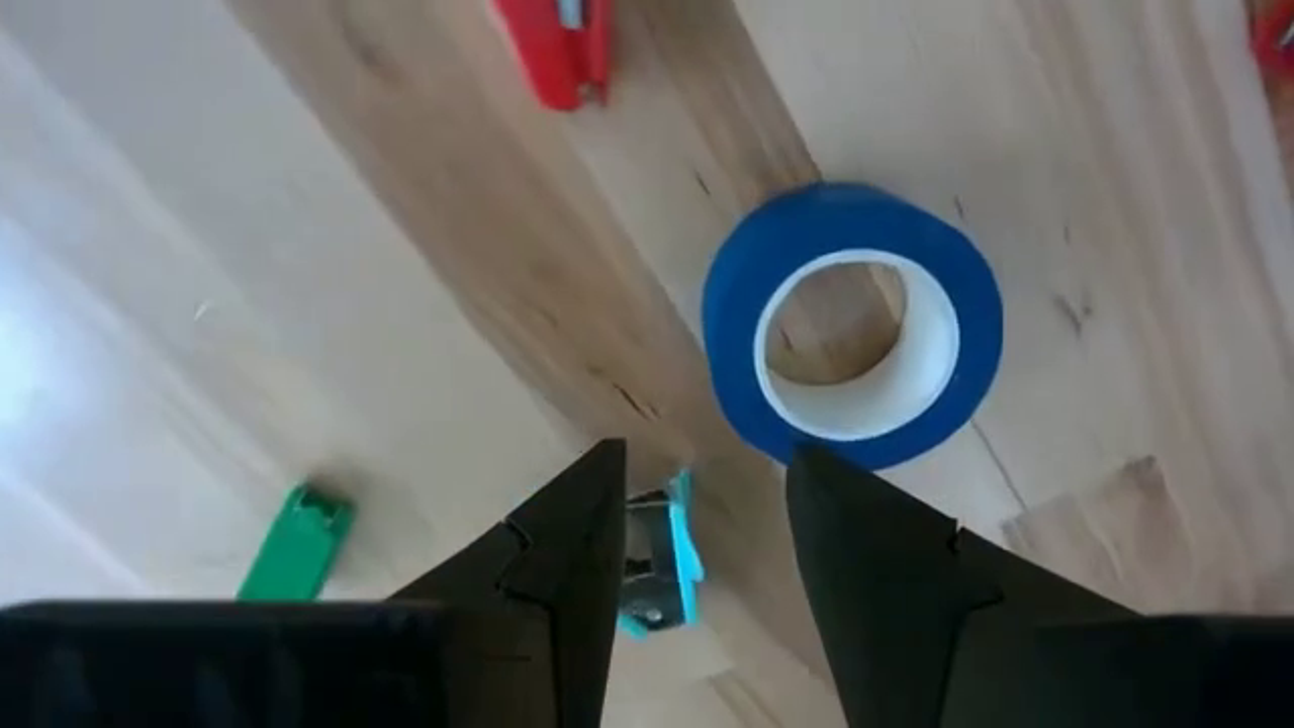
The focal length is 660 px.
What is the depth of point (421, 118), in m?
0.14
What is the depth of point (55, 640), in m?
0.03
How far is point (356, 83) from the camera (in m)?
0.14
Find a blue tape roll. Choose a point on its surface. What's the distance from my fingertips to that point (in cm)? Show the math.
Where the fingertips would meet: pixel (712, 483), depth ≈ 11.0 cm
Blue tape roll: pixel (882, 415), depth ≈ 14.8 cm
Ahead = object depth - fingertip depth = 14.8 - 11.0 = 3.8 cm
Right of the fingertips ≈ 4.2 cm
Down from the fingertips ≈ -0.9 cm
Total distance = √(ahead² + right² + down²) = √(3.8² + 4.2² + (-0.9)²) = 5.7 cm
